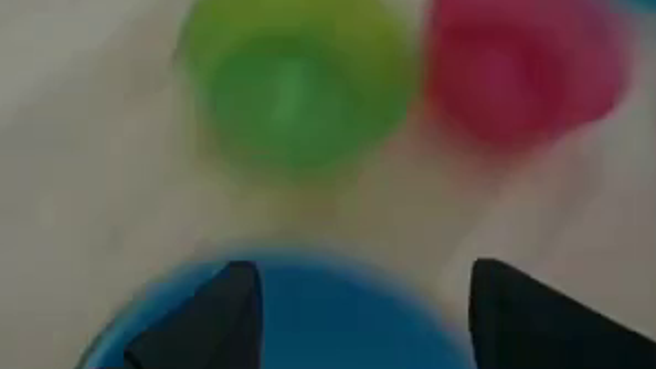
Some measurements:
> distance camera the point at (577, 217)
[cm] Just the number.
40.3
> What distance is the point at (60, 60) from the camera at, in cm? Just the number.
37.5
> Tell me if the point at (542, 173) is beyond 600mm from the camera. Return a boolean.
False
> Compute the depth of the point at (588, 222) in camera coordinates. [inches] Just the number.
15.9
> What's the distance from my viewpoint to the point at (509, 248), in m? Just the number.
0.386
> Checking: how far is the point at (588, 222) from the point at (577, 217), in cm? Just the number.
0.7
